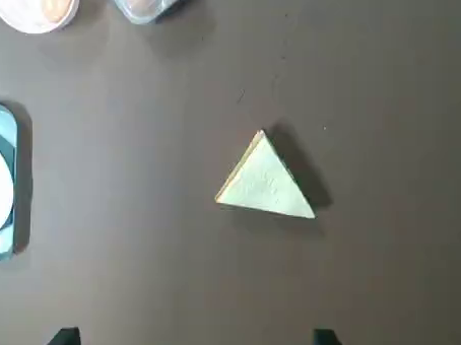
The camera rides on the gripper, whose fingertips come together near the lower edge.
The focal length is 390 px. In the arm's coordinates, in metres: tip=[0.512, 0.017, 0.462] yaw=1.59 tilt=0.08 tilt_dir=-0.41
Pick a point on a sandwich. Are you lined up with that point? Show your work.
Sandwich: pixel (265, 183)
Going straight down, the gripper lands at: (226, 179)
Gap right in the picture ≈ 0.056 m
Gap up in the picture ≈ -0.002 m
Picture right, in the arm's axes = (cos(yaw), sin(yaw)) = (cos(1.59), sin(1.59)) = (-0.019, 1.000)
Picture up, in the arm's axes = (-sin(yaw), cos(yaw)) = (-1.000, -0.019)
Move = gap right × picture right + gap up × picture up = 0.056 × (-0.019, 1.000) + (-0.002) × (-1.000, -0.019) = (0.001, 0.056) m
Goal = tip + move = (0.512, 0.017) + (0.001, 0.056) = (0.513, 0.073) m
Length of the move = √(0.001² + 0.056²) = 0.056 m
Lined up (within 0.02 m)? 0.056 ≥ 0.02, so no
